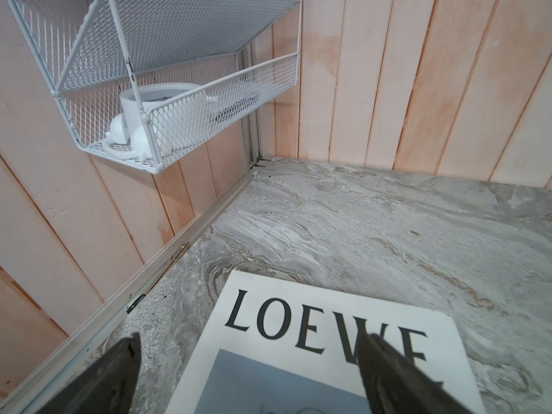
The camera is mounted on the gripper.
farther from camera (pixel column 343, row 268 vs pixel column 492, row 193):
Pixel column 492, row 193.
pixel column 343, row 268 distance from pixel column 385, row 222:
95 millimetres.
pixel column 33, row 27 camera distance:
165 millimetres.
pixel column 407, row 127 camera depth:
416 millimetres.
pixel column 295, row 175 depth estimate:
412 millimetres.
